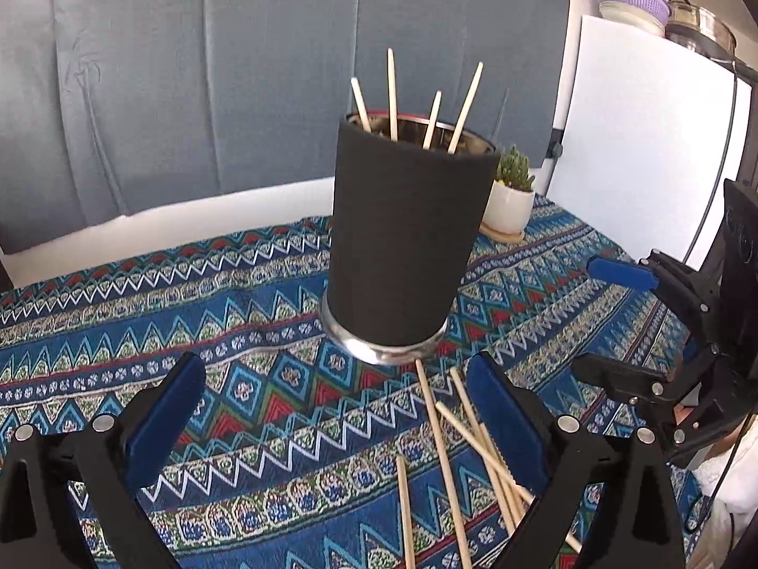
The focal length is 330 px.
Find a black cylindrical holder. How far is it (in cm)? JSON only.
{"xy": [410, 206], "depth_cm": 17.1}
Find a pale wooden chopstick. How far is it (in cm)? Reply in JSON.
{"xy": [401, 461], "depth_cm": 17.2}
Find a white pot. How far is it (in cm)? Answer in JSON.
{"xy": [509, 206], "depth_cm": 37.5}
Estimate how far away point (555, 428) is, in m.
0.061
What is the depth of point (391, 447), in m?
0.184
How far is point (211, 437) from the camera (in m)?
0.180
